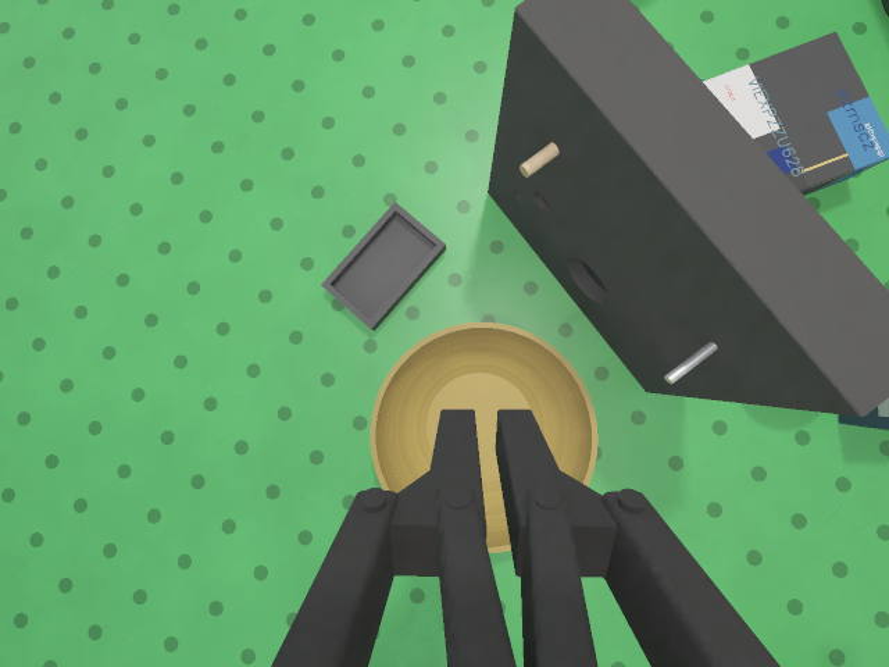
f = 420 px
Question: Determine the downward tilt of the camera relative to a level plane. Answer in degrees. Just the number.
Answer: 84

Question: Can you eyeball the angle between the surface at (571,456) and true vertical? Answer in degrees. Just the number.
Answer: 33

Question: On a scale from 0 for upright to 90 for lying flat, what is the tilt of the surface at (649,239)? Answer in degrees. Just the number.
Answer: 0

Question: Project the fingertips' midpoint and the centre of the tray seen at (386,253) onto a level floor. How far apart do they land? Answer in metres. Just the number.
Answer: 0.11

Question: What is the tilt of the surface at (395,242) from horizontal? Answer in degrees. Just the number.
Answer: 0

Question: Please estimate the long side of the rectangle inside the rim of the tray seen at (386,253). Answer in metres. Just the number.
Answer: 0.07

